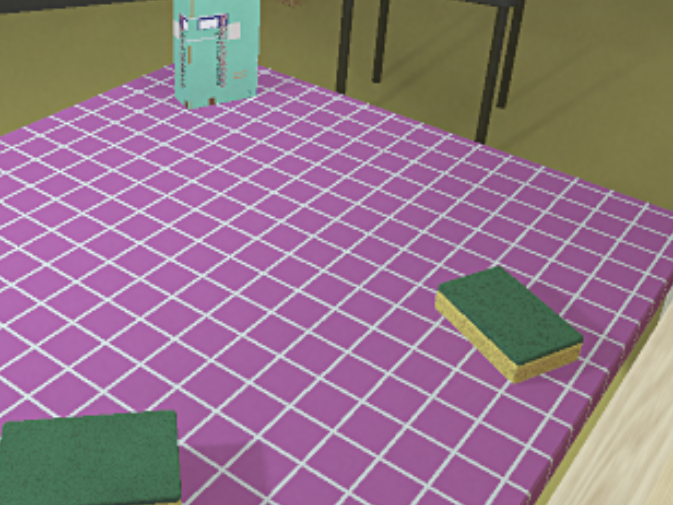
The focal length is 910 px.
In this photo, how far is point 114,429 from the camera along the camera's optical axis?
1.932ft

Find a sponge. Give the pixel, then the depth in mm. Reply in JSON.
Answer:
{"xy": [508, 324], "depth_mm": 731}

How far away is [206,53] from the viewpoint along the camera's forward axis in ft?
3.339

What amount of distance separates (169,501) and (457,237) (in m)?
0.417

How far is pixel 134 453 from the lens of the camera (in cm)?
57.5

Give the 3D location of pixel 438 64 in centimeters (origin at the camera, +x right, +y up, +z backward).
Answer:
(32.6, 60.2, -288.6)

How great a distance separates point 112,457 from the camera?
0.570 m

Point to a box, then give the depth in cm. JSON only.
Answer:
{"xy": [217, 25], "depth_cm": 100.5}

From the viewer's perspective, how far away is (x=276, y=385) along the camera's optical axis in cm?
68.9

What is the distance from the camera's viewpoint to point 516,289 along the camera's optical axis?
0.770 metres

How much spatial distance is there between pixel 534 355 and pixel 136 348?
0.303 m

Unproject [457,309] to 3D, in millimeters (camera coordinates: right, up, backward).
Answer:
(97, -45, -749)

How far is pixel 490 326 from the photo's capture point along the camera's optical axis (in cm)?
72.7

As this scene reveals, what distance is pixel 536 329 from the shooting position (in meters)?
0.730
